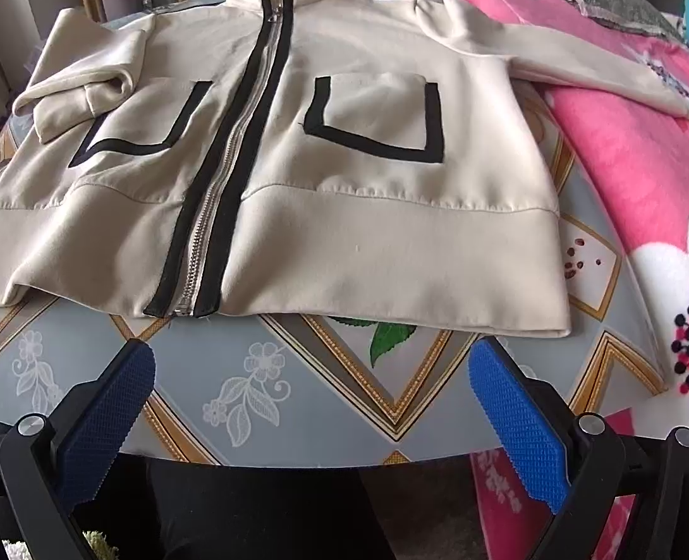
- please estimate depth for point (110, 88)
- 29.1cm
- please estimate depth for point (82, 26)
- 31.9cm
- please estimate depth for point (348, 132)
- 28.0cm
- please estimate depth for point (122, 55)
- 31.8cm
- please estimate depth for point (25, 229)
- 22.1cm
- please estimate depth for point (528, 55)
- 34.9cm
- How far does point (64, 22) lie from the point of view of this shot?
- 29.9cm
